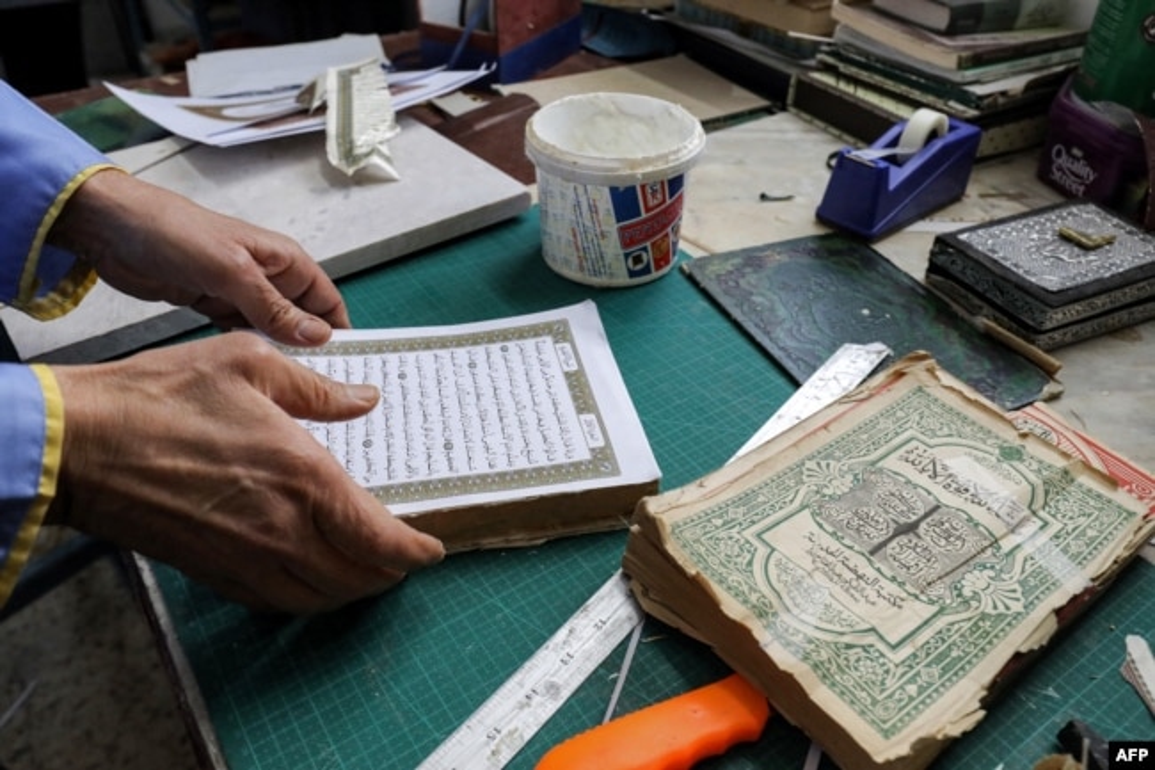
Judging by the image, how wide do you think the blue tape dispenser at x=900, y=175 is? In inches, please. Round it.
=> 3 in.
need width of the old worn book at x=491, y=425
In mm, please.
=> 143 mm.
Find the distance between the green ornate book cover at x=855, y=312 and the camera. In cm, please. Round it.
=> 84 cm.
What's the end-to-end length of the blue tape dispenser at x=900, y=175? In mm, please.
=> 148 mm.
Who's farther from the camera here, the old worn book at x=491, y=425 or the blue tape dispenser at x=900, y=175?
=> The blue tape dispenser.
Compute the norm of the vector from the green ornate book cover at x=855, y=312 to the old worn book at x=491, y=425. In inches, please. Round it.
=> 12 in.
